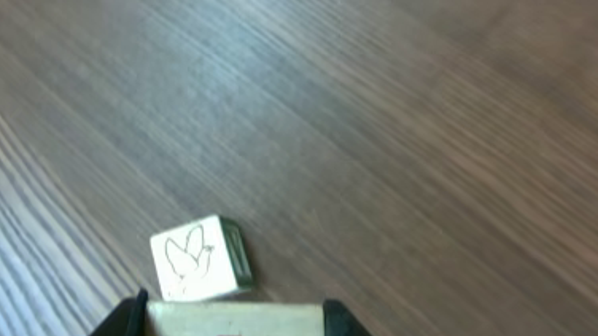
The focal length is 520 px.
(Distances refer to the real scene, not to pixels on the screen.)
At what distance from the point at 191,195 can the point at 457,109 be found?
0.12m

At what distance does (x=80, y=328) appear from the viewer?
9.10 inches

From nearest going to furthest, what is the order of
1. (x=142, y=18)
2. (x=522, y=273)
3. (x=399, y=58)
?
(x=522, y=273)
(x=399, y=58)
(x=142, y=18)

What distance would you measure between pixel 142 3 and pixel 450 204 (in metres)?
0.18

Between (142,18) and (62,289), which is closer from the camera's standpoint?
(62,289)

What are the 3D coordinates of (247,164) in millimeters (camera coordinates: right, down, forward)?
(-24, -2, 234)

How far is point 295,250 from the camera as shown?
22.4 cm

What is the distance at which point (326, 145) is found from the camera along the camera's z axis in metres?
0.23

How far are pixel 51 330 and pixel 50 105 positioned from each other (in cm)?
11.2

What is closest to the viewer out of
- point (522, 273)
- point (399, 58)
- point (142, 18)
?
point (522, 273)

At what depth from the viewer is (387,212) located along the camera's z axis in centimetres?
22.2

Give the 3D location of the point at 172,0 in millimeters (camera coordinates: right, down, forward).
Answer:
(-65, -86, 256)

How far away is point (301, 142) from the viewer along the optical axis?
232mm

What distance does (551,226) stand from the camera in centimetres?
21.2

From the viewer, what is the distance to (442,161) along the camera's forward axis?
22.2 cm

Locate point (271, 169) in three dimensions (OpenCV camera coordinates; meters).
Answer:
(-0.013, 0.000, 0.232)

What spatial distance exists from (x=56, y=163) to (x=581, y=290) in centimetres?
23.4

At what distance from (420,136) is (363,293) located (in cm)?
7.0

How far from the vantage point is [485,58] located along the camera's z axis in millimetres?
227

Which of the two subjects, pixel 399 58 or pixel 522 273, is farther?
pixel 399 58

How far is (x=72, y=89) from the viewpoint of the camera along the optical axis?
0.26 m

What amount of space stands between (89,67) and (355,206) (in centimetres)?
15.2

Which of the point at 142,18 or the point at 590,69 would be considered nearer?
the point at 590,69
